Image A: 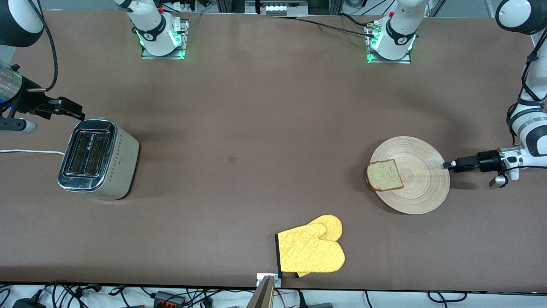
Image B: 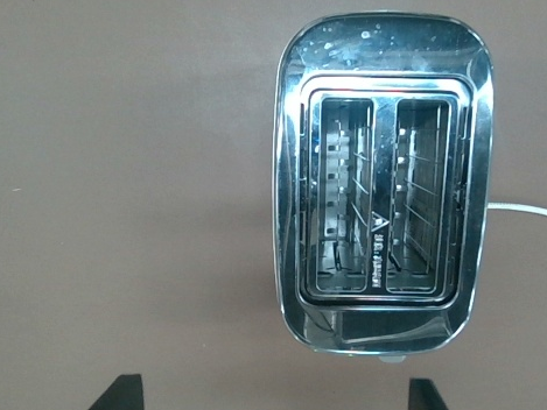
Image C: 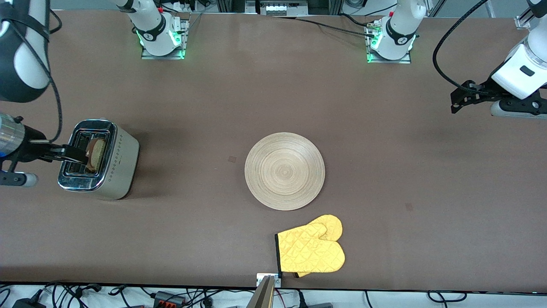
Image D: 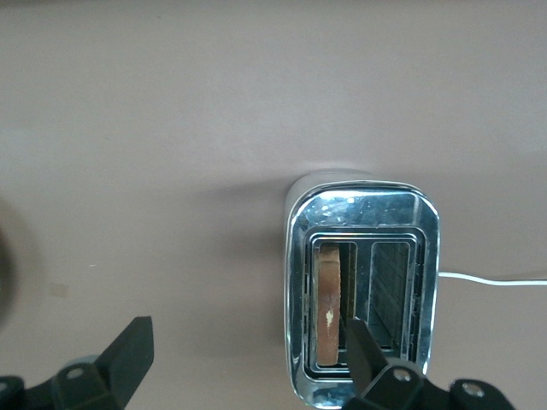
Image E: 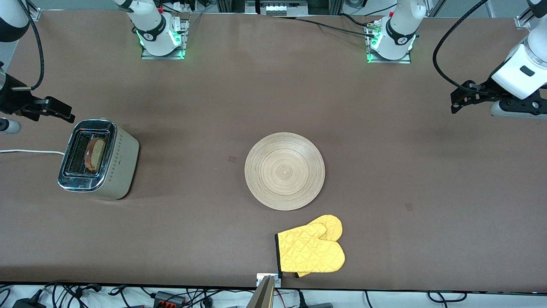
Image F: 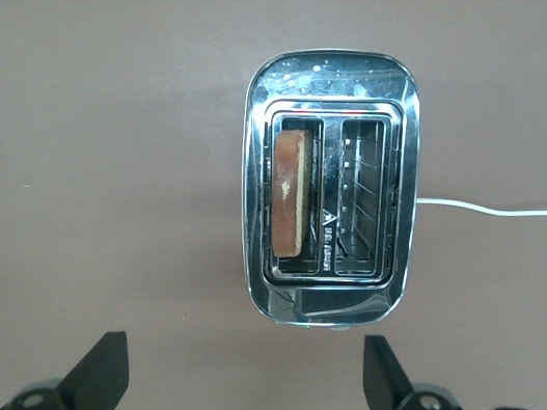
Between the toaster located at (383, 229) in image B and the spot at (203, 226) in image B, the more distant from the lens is the spot at (203, 226) in image B.
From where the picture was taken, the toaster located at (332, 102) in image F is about 33.5 centimeters away.
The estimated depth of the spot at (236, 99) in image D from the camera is 48.0 centimeters.
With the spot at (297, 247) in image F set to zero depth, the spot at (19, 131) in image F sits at 19.5 centimeters.
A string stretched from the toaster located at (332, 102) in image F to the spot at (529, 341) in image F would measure 48.8 centimeters.
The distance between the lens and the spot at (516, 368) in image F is 58.2 centimeters.
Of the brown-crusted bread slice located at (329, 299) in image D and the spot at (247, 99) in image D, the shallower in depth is the brown-crusted bread slice located at (329, 299) in image D.
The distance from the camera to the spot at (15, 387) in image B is 57.6 centimeters.
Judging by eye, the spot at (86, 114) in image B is 51.1 centimeters from the camera.
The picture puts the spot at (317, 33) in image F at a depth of 49.7 centimeters.
